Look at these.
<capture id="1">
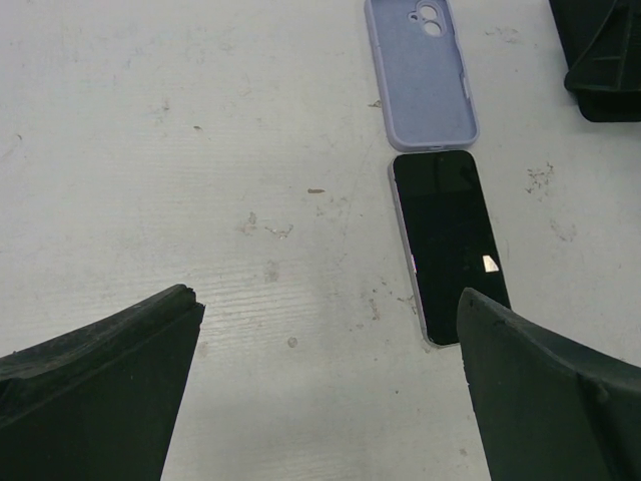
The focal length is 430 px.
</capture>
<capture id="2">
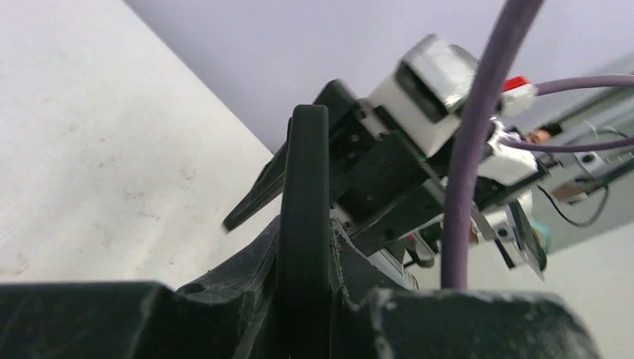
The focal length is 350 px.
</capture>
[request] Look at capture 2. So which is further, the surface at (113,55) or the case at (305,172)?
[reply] the surface at (113,55)
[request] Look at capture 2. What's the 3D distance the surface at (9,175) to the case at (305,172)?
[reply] about 39.6 cm
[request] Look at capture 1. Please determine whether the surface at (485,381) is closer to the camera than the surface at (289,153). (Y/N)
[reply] Y
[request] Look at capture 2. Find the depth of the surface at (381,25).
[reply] about 69.8 cm
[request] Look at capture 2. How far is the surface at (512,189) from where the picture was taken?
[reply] about 53.9 cm
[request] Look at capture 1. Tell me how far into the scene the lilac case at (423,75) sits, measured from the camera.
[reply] about 36.1 cm
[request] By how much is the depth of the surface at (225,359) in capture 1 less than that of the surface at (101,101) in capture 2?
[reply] 20.7 cm
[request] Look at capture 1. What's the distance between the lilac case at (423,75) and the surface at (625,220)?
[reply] about 21.5 cm
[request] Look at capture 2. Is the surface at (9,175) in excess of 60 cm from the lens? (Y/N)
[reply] N
